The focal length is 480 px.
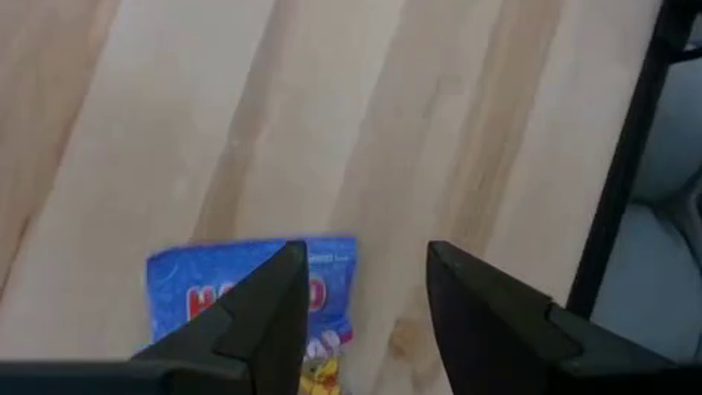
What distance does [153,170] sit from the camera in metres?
0.147

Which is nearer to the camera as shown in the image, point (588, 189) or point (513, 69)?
point (513, 69)

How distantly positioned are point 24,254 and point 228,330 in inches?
4.05

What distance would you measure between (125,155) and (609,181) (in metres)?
0.226

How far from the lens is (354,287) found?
0.615 feet

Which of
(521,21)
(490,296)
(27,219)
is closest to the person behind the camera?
(490,296)

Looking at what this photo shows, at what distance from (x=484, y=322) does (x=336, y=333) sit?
0.362ft

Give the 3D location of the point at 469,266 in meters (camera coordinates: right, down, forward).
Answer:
(0.022, 0.013, 0.093)

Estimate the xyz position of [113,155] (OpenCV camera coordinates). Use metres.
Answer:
(-0.071, -0.013, 0.141)

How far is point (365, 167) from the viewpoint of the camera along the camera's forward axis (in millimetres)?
182

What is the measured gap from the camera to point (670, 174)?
272 mm

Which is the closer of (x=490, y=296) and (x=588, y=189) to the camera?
(x=490, y=296)

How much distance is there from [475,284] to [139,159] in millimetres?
109

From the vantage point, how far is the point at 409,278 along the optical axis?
199 millimetres

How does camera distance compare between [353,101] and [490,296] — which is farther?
[353,101]

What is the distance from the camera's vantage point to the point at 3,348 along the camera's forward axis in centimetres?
13.4

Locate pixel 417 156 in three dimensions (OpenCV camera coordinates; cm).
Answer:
(2.6, -1.6, 19.2)

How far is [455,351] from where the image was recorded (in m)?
0.091

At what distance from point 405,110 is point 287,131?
1.93 inches

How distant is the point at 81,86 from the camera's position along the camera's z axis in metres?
0.134

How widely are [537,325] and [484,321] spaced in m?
0.010

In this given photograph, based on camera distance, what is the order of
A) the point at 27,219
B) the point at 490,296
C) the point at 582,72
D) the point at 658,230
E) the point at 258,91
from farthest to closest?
1. the point at 658,230
2. the point at 582,72
3. the point at 258,91
4. the point at 27,219
5. the point at 490,296

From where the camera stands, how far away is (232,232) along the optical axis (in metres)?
0.162
